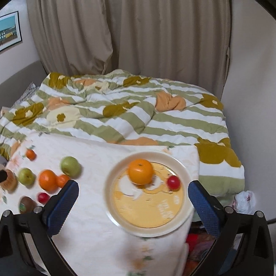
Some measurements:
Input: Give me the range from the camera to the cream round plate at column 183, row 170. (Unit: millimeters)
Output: About 281 millimetres.
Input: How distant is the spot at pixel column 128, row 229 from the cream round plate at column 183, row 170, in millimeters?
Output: About 174 millimetres.
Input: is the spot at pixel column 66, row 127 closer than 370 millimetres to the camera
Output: No.
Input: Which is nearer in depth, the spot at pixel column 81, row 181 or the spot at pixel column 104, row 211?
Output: The spot at pixel column 104, row 211.
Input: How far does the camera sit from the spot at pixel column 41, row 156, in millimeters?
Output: About 350 millimetres.
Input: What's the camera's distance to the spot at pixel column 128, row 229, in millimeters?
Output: About 197 millimetres.
